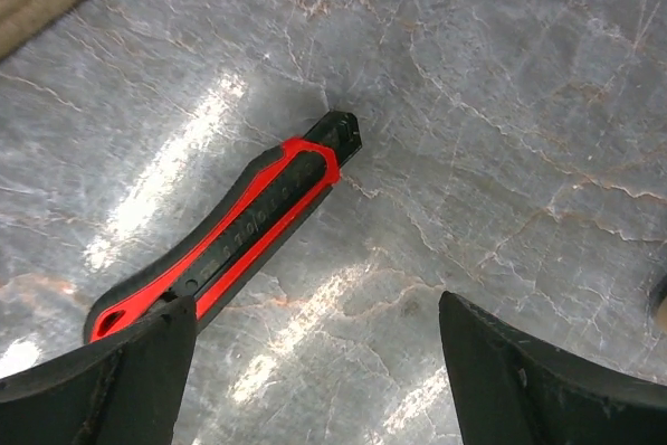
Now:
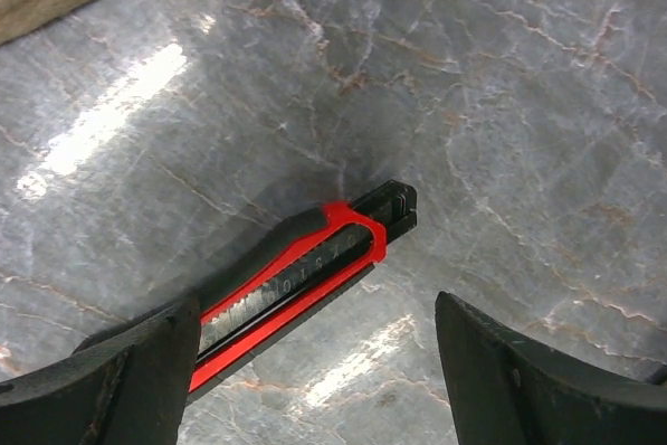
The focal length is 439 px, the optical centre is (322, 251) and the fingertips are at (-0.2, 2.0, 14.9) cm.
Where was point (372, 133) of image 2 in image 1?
[342, 50]
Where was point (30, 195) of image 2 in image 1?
[80, 145]
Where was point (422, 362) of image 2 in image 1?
[436, 265]
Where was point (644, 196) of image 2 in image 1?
[614, 70]
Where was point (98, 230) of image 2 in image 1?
[134, 169]
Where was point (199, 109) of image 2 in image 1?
[198, 52]
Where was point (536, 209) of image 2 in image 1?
[509, 98]
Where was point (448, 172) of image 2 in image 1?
[417, 75]
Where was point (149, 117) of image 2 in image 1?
[160, 66]
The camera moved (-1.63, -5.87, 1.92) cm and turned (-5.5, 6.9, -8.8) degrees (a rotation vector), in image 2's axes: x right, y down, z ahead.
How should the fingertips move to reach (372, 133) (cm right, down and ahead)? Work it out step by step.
In image 1: (342, 50)
Lens distortion: small
Corrected for the turn = (342, 50) rotated by (5.5, -6.9, 8.8) degrees = (324, -1)
Parallax in y = -1 - 133 = -134 px
Pixels from centre = -1 - 251 = -252 px
Depth = (focal length * move down - pixels from centre * move ahead) / parallax = (439 * (-5.87) - (-252) * 1.92) / (-134) = (-2576.93 - (-483.84)) / (-134) = -2093.09 / (-134) = 15.6 cm
Right of the camera = (x - centre x) * depth / focal length = (372 - 322) * 15.6 / 439 = 1.8 cm
Down from the camera = (y - centre y) * depth / focal length = (133 - 251) * 15.6 / 439 = -4.2 cm
Offset = (right, down, depth) - fingertips = (1.8, -4.2, 15.6) - (-0.2, 2.0, 14.9) = (2.0, -6.2, 0.7) cm
If I closed now, would that point be between the fingertips? no
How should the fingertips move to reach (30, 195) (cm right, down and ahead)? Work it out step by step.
In image 1: (80, 145)
Lens distortion: small
Corrected for the turn = (80, 145) rotated by (5.5, -6.9, 8.8) degrees = (21, 44)
Parallax in y = 44 - 195 = -151 px
Pixels from centre = 44 - 251 = -207 px
Depth = (focal length * move down - pixels from centre * move ahead) / parallax = (439 * (-5.87) - (-207) * 1.92) / (-151) = (-2576.93 - (-397.44)) / (-151) = -2179.49 / (-151) = 14.4 cm
Right of the camera = (x - centre x) * depth / focal length = (30 - 322) * 14.4 / 439 = -9.6 cm
Down from the camera = (y - centre y) * depth / focal length = (195 - 251) * 14.4 / 439 = -1.8 cm
Offset = (right, down, depth) - fingertips = (-9.6, -1.8, 14.4) - (-0.2, 2.0, 14.9) = (-9.4, -3.8, -0.5) cm
If I closed now, would that point be between the fingertips? no
